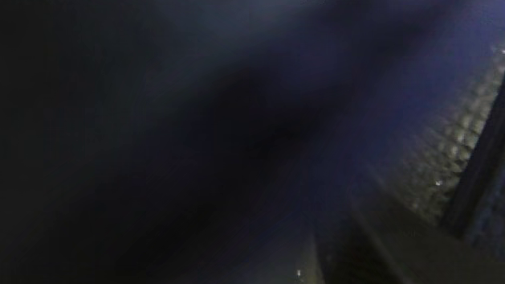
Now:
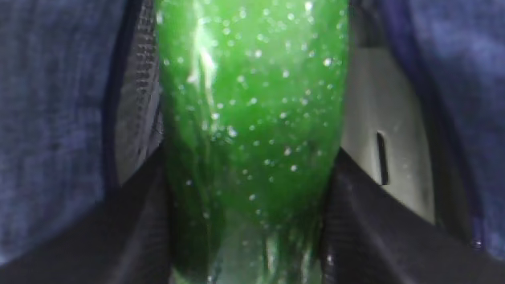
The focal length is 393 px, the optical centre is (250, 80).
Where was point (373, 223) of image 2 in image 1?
on the gripper
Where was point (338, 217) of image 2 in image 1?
on the gripper
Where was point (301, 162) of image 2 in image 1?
moved
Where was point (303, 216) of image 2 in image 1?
moved
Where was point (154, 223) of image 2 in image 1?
on the gripper
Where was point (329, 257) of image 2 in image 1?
on the gripper
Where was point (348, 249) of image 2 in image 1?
on the gripper
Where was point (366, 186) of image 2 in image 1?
on the gripper
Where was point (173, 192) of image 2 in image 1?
on the gripper
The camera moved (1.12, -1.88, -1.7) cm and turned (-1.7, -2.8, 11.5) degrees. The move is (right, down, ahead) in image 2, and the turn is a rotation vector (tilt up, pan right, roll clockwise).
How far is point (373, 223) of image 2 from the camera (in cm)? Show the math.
Same point in image 1: it moves with the camera, so can't triangulate
Estimated depth ≈ 7.4 cm
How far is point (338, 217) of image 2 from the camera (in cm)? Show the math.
Same point in image 1: it moves with the camera, so can't triangulate
Estimated depth ≈ 8.8 cm
